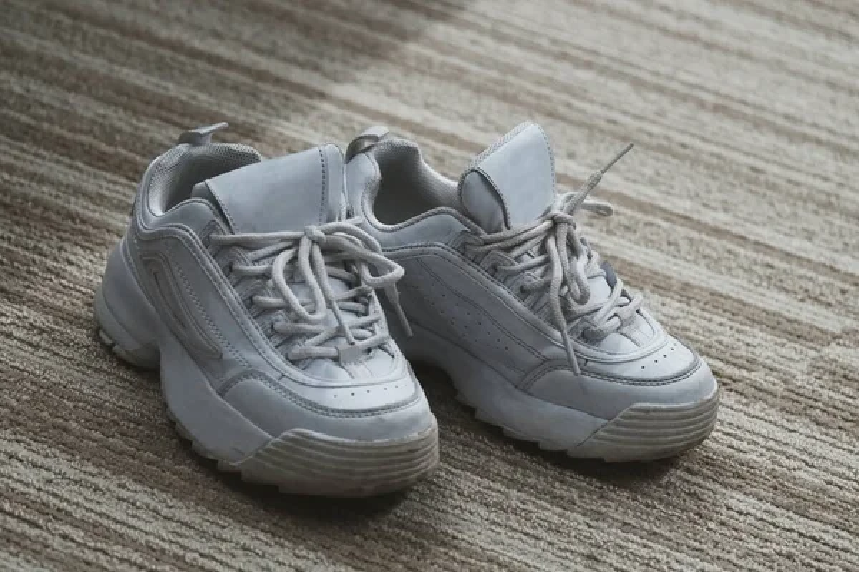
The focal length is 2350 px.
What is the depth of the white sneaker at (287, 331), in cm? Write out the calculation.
Opposite edges: (312, 147), (312, 495)
True size across the view: about 19.4 cm
Size in the image = 495 - 147 = 348 px
Distance from the camera = focal length * true size / size in the image = 2350 * 19.4 / 348 = 131.0 cm
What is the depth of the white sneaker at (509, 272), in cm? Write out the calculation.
Opposite edges: (379, 127), (568, 454)
True size across the view: about 21.7 cm
Size in the image = sqrt((568 - 379)^2 + (454 - 127)^2) = 378 px
Distance from the camera = focal length * true size / size in the image = 2350 * 21.7 / 378 = 134.9 cm
